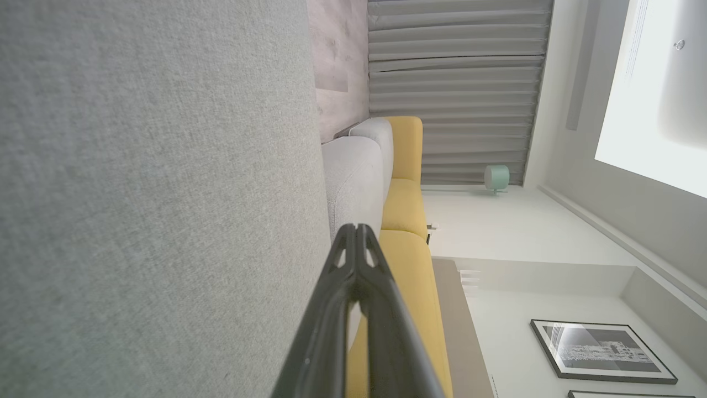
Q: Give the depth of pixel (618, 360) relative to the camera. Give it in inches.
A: 54.3
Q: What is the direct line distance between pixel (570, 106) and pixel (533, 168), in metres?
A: 0.777
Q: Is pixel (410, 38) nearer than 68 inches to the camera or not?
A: Nope
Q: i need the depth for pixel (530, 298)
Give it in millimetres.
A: 1907
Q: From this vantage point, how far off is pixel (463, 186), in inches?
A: 142.3
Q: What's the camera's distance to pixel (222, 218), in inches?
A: 6.6
